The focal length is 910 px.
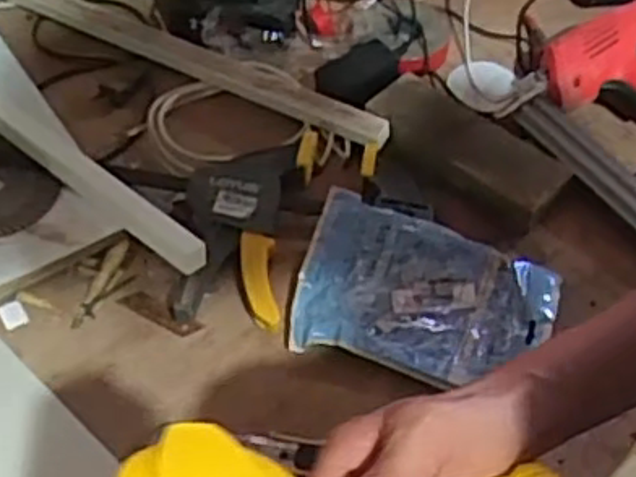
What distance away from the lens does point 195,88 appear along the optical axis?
0.83 meters

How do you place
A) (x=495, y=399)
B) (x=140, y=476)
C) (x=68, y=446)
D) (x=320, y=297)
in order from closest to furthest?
(x=140, y=476)
(x=495, y=399)
(x=68, y=446)
(x=320, y=297)

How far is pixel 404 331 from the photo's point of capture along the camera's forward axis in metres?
0.65

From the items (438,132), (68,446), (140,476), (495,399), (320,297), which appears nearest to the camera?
(140,476)

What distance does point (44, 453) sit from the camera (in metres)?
0.60

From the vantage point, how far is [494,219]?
2.364 feet

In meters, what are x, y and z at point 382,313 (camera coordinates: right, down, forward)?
(0.047, 0.056, 0.668)

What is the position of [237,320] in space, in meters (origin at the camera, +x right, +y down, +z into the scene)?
(-0.059, 0.061, 0.684)

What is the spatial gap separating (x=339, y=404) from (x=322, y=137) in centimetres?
24.6

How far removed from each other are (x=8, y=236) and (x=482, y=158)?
1.214 ft

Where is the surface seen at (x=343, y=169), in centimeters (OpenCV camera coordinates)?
(2.2, -5.7, 77.0)

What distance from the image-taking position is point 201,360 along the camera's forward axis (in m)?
0.66

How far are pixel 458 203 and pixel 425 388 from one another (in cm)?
16.7

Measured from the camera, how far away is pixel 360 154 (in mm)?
769

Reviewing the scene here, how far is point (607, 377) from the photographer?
433mm

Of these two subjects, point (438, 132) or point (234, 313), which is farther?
point (438, 132)

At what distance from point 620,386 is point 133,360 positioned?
359mm

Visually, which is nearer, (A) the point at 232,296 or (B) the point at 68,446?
(B) the point at 68,446

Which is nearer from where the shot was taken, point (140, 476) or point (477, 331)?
point (140, 476)

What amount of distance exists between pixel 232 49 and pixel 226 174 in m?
0.14

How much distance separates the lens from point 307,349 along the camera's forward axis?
25.73 inches

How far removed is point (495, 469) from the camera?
15.44 inches

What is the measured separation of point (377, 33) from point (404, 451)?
0.52m
